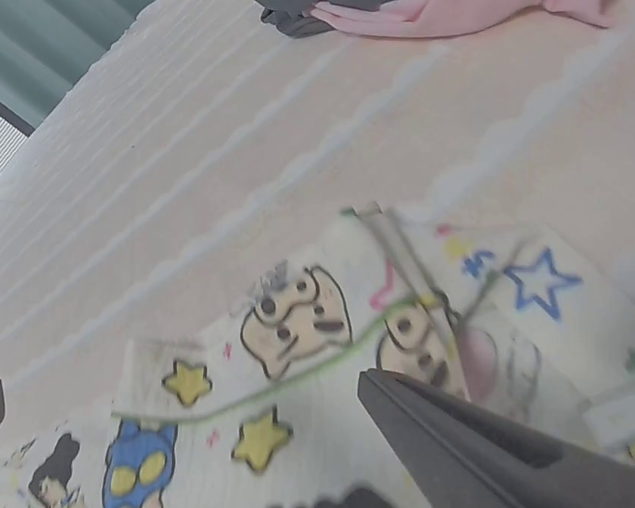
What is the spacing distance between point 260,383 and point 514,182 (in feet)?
0.432

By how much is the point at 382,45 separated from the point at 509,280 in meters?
0.179

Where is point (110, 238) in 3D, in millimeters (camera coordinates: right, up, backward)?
(-186, 10, -325)

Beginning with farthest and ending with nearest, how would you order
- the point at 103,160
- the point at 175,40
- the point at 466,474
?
the point at 175,40 → the point at 103,160 → the point at 466,474

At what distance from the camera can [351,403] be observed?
139 mm

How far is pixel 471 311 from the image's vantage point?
0.148 meters

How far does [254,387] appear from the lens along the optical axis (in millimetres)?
161

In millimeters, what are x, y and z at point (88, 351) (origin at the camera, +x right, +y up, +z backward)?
(-161, -78, -254)

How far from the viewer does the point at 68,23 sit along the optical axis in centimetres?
105.0

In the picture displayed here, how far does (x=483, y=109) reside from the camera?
18.7cm

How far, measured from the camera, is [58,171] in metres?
0.559

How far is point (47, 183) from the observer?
1.834ft

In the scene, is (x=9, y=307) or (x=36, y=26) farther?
(x=36, y=26)

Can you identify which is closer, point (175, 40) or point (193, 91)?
point (193, 91)

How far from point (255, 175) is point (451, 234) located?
0.145m

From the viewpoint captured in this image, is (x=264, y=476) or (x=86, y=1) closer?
(x=264, y=476)

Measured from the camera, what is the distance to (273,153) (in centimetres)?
25.6

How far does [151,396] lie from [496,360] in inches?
5.58

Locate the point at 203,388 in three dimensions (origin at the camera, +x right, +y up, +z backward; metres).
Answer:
(-0.048, -0.062, -0.171)

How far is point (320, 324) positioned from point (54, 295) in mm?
308

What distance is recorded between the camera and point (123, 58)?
71.7 cm

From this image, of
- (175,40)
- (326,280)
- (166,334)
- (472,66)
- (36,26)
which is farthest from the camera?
(36,26)

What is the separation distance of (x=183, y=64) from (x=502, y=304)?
0.464 metres
